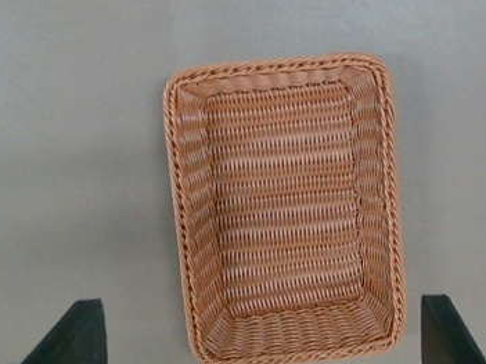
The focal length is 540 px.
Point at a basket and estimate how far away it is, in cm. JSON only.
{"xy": [283, 144], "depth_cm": 63.1}
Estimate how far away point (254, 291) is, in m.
0.65
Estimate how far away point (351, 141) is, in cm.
63.2
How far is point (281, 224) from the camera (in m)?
0.64
